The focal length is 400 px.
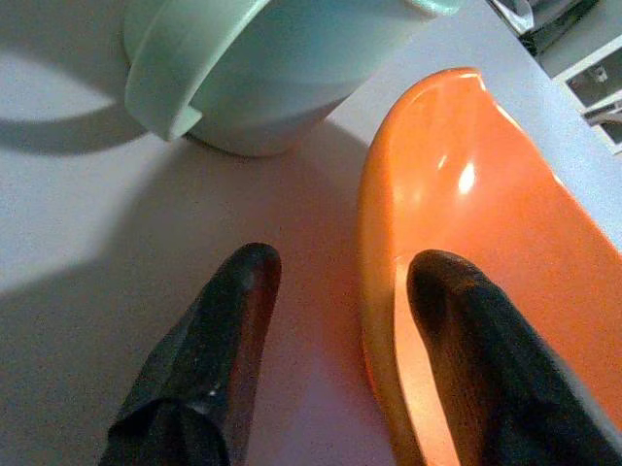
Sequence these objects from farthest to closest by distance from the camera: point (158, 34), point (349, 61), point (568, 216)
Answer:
point (568, 216), point (349, 61), point (158, 34)

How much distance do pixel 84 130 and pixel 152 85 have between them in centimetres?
4.3

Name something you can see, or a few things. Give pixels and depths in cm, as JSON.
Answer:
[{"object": "cup", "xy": [263, 67], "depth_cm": 9.9}]

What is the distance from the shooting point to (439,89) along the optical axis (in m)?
0.145

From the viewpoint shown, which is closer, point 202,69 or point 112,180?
point 202,69

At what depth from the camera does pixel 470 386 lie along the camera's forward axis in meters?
0.071

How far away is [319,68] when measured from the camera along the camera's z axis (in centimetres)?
10.3

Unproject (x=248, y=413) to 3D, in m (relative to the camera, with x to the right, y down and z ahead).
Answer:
(-0.012, 0.032, 0.071)

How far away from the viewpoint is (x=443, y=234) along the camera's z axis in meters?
0.197

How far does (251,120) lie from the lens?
0.395ft

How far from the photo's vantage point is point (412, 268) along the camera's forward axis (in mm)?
98

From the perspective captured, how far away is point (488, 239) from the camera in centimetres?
20.2

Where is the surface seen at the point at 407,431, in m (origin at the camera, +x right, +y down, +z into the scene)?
(0.018, 0.039, 0.077)

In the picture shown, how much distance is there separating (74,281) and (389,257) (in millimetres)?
76

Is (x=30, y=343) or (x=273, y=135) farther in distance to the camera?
(x=273, y=135)

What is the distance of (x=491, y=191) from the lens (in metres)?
0.197

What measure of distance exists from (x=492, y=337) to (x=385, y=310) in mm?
24

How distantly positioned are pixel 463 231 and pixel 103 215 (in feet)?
0.533
